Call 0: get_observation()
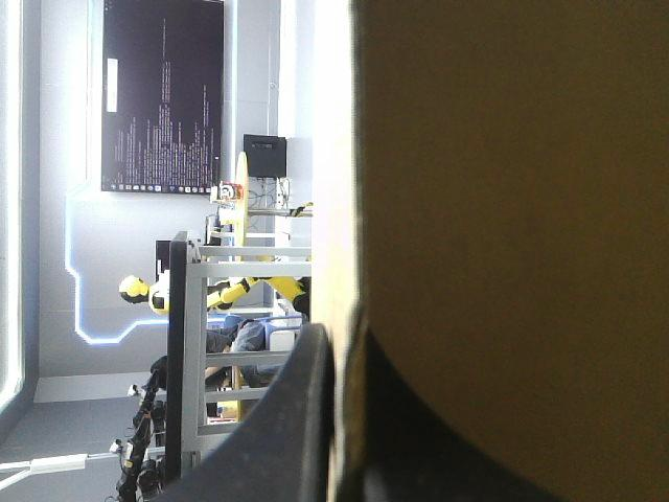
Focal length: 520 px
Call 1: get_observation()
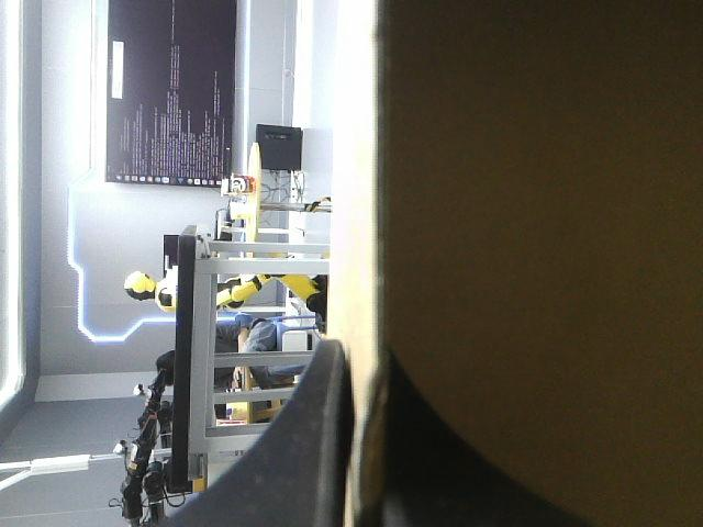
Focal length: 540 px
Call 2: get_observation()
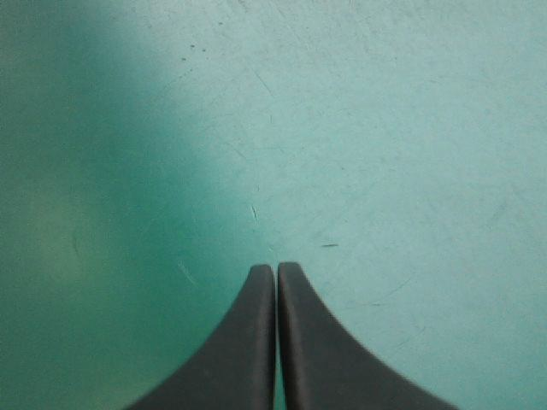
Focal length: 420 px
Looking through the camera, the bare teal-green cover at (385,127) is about 0.3 m away.
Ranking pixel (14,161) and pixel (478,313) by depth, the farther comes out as pixel (14,161).
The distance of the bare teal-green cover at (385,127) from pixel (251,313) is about 0.2 m.
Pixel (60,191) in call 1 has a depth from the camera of 3.7 m.
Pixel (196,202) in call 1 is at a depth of 3.9 m.
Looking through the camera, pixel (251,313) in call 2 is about 0.1 m away.
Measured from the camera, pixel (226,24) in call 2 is 0.3 m away.
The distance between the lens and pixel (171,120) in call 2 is 0.3 m.
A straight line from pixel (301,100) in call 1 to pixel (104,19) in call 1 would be 1.4 m long.
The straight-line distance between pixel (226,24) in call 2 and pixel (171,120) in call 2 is 0.1 m.
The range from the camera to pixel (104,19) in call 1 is 3.6 m.
